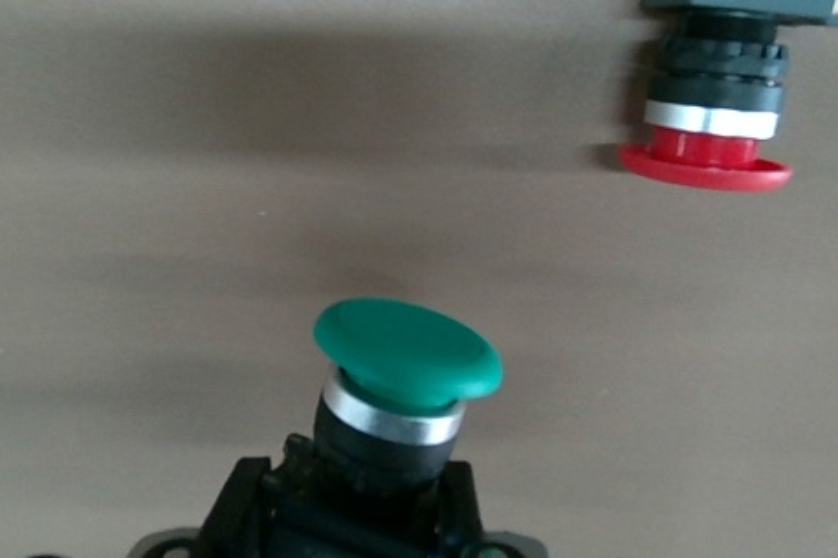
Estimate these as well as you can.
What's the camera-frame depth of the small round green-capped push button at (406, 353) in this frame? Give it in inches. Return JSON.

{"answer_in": 5.7}

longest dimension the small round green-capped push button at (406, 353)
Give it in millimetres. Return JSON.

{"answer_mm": 40}

